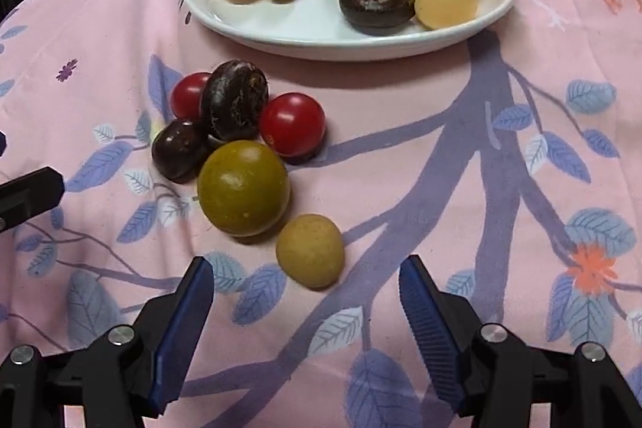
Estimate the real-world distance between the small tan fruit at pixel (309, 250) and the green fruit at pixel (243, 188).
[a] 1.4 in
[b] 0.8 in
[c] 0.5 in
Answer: a
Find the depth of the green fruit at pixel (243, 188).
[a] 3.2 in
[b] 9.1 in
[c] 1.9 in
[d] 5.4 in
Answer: d
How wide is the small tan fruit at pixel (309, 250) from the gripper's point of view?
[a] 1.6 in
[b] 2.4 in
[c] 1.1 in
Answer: c
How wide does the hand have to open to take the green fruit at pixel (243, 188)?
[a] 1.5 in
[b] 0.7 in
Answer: a
